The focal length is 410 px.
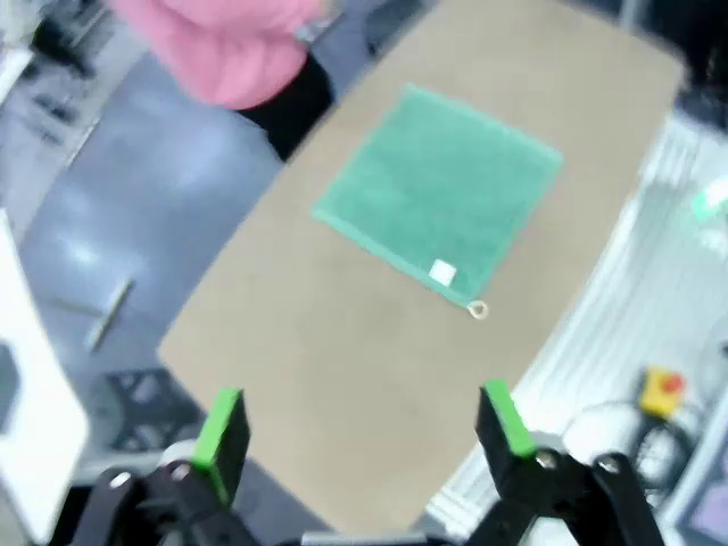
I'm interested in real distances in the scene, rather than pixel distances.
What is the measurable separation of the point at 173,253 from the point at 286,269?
1.50 m

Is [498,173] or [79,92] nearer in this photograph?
[498,173]

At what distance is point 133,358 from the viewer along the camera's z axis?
190.8cm

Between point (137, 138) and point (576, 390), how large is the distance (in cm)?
279.0

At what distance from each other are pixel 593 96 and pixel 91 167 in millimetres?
3038

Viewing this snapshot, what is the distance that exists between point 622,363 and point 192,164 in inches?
86.69

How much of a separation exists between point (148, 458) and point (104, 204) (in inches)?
70.20

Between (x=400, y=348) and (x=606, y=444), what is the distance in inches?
17.28

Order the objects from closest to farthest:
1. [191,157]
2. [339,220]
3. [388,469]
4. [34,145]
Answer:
[388,469] < [339,220] < [191,157] < [34,145]

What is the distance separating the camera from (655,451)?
0.60 m

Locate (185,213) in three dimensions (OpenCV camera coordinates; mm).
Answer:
(-940, -356, 2030)

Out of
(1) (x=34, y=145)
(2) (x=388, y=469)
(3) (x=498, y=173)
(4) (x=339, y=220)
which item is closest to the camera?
(2) (x=388, y=469)

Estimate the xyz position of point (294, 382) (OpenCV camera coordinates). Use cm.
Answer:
(-12.0, 17.6, 69.3)

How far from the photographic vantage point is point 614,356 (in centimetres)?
67.2

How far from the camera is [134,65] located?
2673 millimetres

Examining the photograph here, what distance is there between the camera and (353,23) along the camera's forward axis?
208.3cm

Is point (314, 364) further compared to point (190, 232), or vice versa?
point (190, 232)

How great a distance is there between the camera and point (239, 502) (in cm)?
158.2

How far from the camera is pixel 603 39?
701mm

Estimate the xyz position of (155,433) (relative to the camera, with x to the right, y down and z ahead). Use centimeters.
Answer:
(-99.8, 73.3, 171.1)

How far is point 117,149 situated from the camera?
2.40m

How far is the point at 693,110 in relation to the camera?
1422 millimetres
